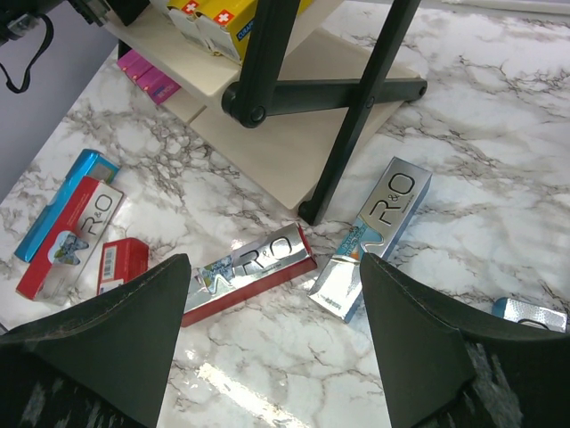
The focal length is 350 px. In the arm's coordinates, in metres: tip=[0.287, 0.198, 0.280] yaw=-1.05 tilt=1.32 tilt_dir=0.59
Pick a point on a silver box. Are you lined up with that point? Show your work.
Silver box: pixel (385, 216)
Where the gripper would land if lowered straight down: (350, 333)
Gap right in the picture ≈ 0.053 m
Gap up in the picture ≈ 0.114 m
Picture right, in the arm's axes = (cos(yaw), sin(yaw)) = (cos(-1.05), sin(-1.05)) = (0.498, -0.867)
Picture up, in the arm's axes = (-sin(yaw), cos(yaw)) = (0.867, 0.498)
Move = gap right × picture right + gap up × picture up = 0.053 × (0.498, -0.867) + 0.114 × (0.867, 0.498) = (0.125, 0.011) m
Goal = tip + move = (0.287, 0.198) + (0.125, 0.011) = (0.412, 0.209) m
Length of the move = √(0.125² + 0.011²) = 0.125 m
Lined up (within 0.02 m)? 0.125 ≥ 0.02, so no
